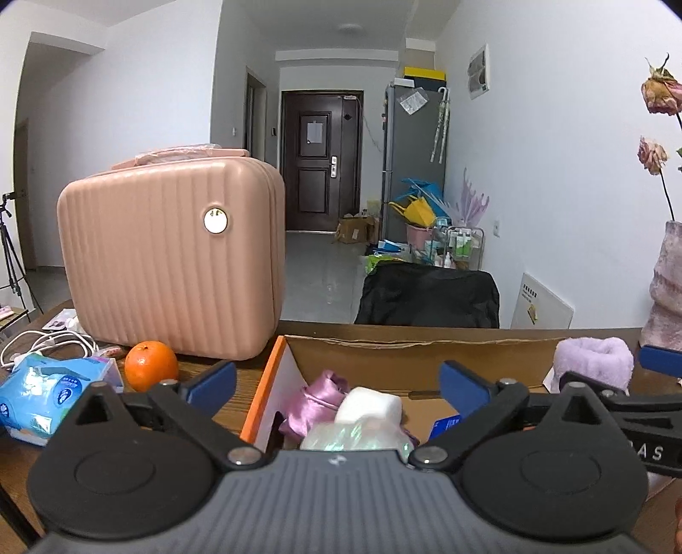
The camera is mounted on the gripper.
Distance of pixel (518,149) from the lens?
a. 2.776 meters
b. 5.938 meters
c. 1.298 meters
c
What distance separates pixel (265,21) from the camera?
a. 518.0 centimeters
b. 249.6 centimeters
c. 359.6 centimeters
b
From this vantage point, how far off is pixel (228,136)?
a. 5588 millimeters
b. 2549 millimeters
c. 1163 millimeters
b
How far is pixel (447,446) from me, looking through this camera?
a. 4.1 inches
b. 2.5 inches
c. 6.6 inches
b
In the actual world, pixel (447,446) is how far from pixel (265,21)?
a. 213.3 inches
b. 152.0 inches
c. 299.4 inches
b
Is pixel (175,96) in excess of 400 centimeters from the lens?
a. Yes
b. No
b
